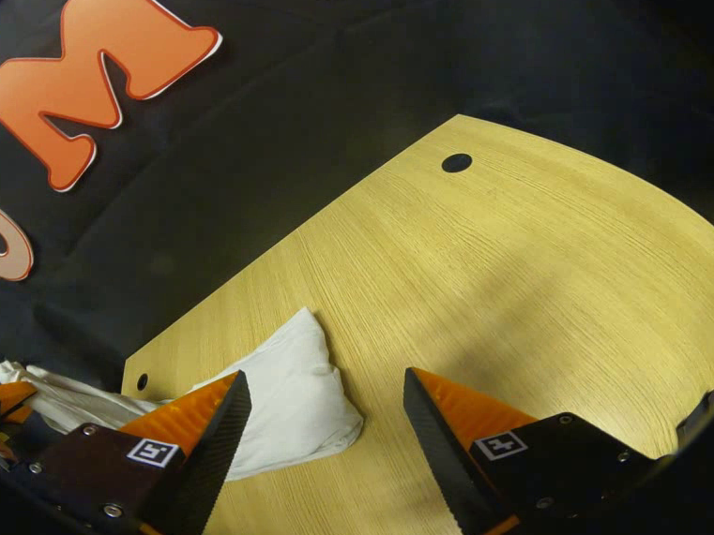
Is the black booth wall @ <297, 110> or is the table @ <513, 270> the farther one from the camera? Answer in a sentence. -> Between the black booth wall @ <297, 110> and the table @ <513, 270>, the object deeper in the scene is the black booth wall.
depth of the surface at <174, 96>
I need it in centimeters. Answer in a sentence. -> Relative to the camera, the surface at <174, 96> sits at a depth of 28.9 cm.
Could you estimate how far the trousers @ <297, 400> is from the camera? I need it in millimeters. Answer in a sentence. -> The estimated depth of the trousers @ <297, 400> from the camera is 290 mm.
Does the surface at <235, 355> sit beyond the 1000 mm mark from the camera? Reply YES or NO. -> NO
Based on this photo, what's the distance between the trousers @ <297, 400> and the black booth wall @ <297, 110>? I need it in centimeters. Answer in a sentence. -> Taking depth into account, the trousers @ <297, 400> and the black booth wall @ <297, 110> are 44.7 cm apart.
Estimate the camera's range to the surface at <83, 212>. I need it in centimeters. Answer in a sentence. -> Looking through the camera, the surface at <83, 212> is about 33.6 cm away.
